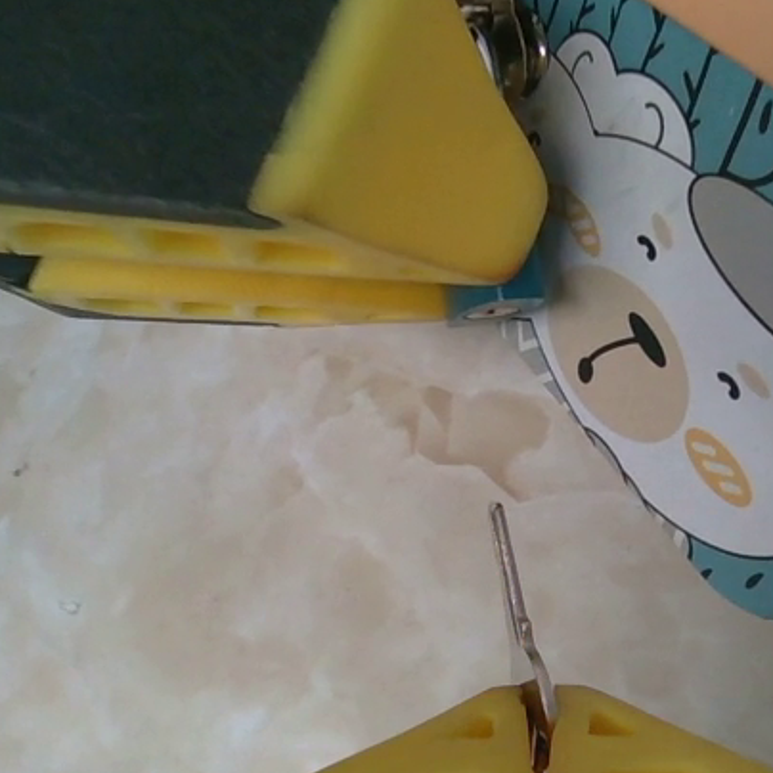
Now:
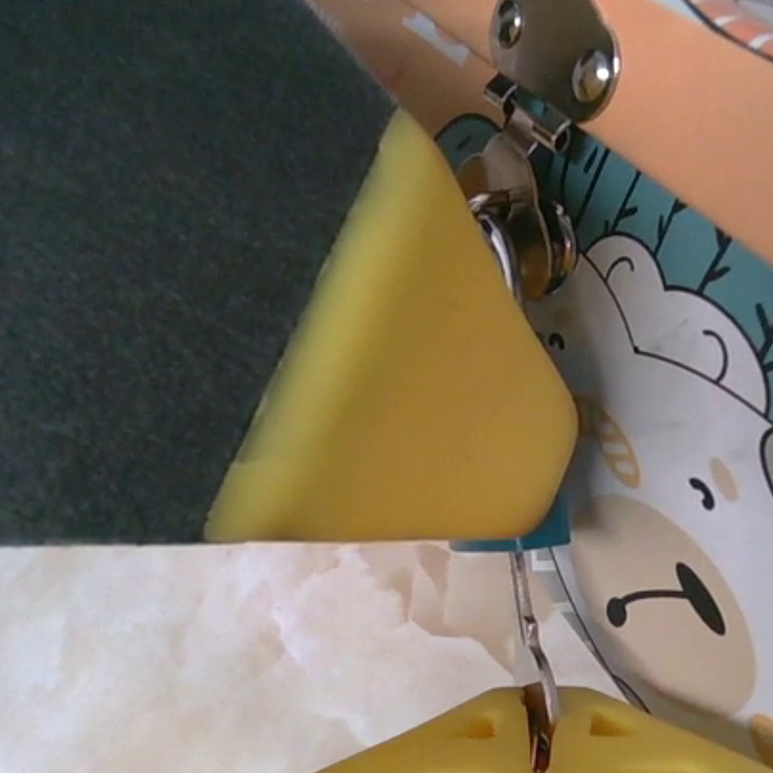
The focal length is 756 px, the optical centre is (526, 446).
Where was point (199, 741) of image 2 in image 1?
[230, 561]
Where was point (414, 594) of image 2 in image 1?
[420, 430]
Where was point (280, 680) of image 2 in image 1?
[301, 507]
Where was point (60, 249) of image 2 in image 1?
out of view
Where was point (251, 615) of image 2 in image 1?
[273, 454]
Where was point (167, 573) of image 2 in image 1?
[194, 422]
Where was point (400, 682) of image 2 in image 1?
[409, 504]
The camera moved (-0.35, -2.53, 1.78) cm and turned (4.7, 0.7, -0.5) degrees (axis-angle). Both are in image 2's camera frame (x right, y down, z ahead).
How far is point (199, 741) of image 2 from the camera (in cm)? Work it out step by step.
In image 1: (230, 561)
Lens distortion: small
Without the rotation = (230, 561) rotated by (-4.7, -0.7, 0.5) degrees = (213, 623)
Shift in y = 623 - 741 = -118 px
Pixels from centre = 623 - 446 = 177 px
Depth = (focal length · move down - pixels from centre · move ahead) / shift = (756 · (-2.53) - 177 · 1.78) / (-118) = (-1912.68 - 315.06) / (-118) = -2227.74 / (-118) = 18.9 cm
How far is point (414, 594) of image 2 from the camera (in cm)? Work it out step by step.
In image 1: (420, 430)
Lens distortion: small
Without the rotation = (420, 430) rotated by (-4.7, -0.7, 0.5) degrees = (410, 491)
Shift in y = 491 - 594 = -103 px
Pixels from centre = 491 - 446 = 45 px
Depth = (focal length · move down - pixels from centre · move ahead) / shift = (756 · (-2.53) - 45 · 1.78) / (-103) = (-1912.68 - 80.1) / (-103) = -1992.78 / (-103) = 19.3 cm
